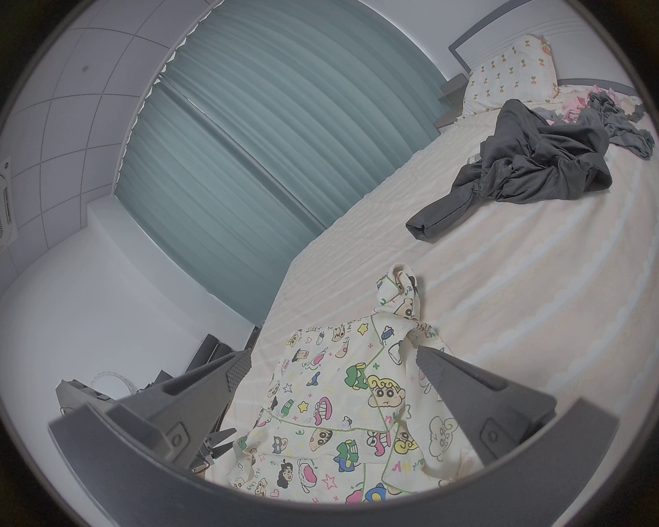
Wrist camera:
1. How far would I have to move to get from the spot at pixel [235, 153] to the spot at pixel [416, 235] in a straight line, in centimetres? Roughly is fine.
Roughly 156 centimetres.
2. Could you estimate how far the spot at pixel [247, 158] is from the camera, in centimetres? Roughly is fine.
It's roughly 126 centimetres from the lens.
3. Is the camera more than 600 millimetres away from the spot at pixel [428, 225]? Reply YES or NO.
NO
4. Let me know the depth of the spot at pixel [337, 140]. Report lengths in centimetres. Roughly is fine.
Roughly 118 centimetres from the viewpoint.
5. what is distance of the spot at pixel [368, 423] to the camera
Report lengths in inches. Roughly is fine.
It's 8 inches away.
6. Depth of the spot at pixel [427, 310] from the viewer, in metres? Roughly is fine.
0.27 metres.
